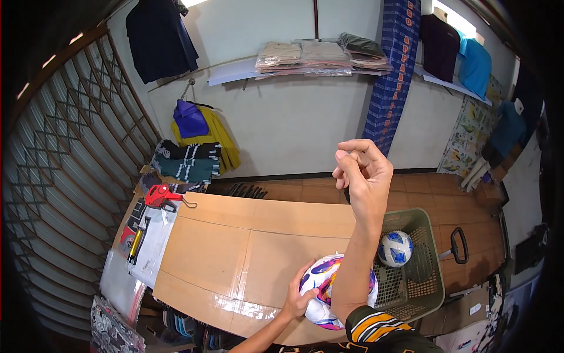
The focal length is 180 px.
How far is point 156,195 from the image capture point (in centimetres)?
71.9

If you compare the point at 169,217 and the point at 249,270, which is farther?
the point at 169,217

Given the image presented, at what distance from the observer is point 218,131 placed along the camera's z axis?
1382mm

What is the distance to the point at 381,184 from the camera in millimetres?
215

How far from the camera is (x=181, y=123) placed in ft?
4.02

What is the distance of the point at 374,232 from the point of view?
0.23 m

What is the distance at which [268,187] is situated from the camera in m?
1.92

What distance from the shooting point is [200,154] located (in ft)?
3.36

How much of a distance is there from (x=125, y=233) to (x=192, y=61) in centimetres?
119.3

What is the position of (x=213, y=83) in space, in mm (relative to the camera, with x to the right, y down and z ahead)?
(-438, -658, 1033)

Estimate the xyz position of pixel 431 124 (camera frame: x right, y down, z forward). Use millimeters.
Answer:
(1477, -551, 1212)

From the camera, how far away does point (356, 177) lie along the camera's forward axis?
0.22 metres

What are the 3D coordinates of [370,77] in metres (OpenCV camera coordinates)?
(0.739, -0.834, 1.147)

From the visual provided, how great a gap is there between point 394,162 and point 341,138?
24.51 inches

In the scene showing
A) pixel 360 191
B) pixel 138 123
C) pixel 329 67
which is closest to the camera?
pixel 360 191

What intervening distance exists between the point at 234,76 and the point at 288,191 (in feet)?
4.00

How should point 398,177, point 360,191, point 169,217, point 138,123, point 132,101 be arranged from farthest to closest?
point 398,177, point 138,123, point 132,101, point 169,217, point 360,191

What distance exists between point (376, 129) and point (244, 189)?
103.9 centimetres

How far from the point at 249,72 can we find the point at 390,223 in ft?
4.06

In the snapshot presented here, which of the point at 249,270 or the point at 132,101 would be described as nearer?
the point at 249,270

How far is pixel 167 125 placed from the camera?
1535 millimetres

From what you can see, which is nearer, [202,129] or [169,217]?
[169,217]

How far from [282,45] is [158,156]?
1155 mm
